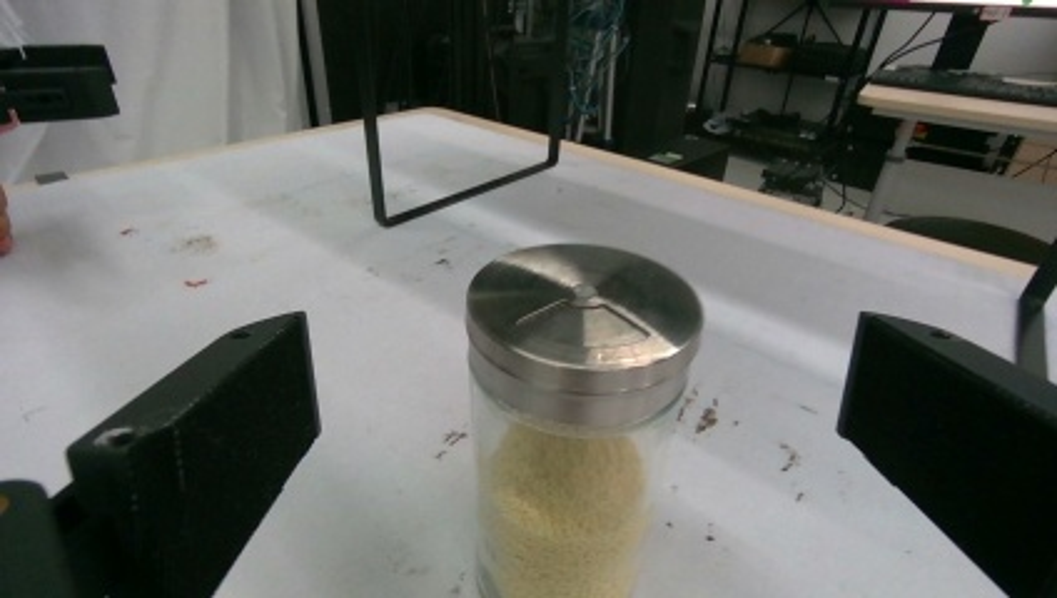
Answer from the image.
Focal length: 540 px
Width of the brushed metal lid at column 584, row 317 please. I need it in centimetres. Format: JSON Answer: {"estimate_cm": 4}
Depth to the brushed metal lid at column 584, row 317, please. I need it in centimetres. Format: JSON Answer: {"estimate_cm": 11}
